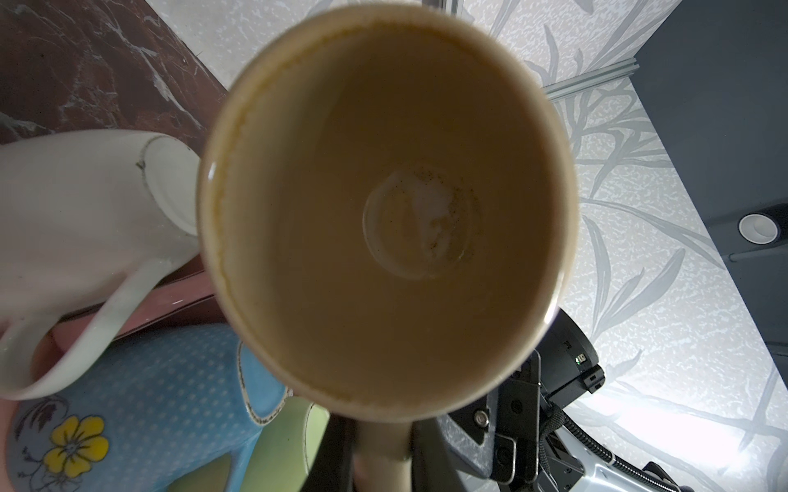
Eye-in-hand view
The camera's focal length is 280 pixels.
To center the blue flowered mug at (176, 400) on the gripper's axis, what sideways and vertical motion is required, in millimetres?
101 millimetres to the left; 32 millimetres down
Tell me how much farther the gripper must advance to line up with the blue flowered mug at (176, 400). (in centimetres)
2.6 centimetres
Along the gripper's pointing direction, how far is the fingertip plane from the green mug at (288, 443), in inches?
1.8 inches
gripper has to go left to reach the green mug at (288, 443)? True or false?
True
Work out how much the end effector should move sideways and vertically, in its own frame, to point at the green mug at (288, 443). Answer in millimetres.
67 millimetres to the left; 102 millimetres down
